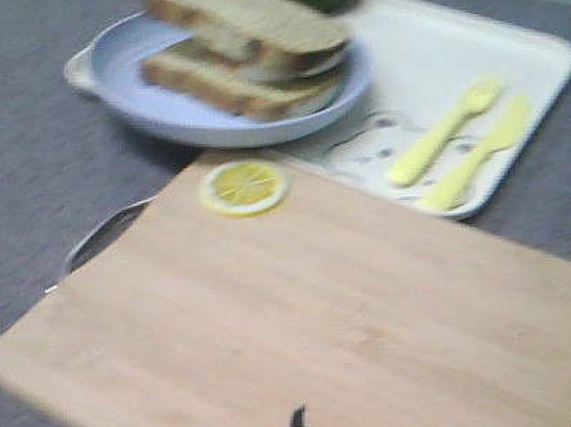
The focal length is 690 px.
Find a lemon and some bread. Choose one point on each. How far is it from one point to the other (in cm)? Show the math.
Lemon: at (244, 186), depth ~ 48.2 cm
Bread: at (185, 66), depth ~ 54.7 cm
Difference across the image ~ 11.6 cm
Depth difference = 54.7 - 48.2 = 6.5 cm
Total distance = sqrt(difference across the image**2 + depth difference**2) = sqrt(11.6**2 + 6.5**2) = 13.3 cm
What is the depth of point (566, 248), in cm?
46.4
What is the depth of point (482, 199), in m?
0.480
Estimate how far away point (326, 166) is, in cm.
52.3
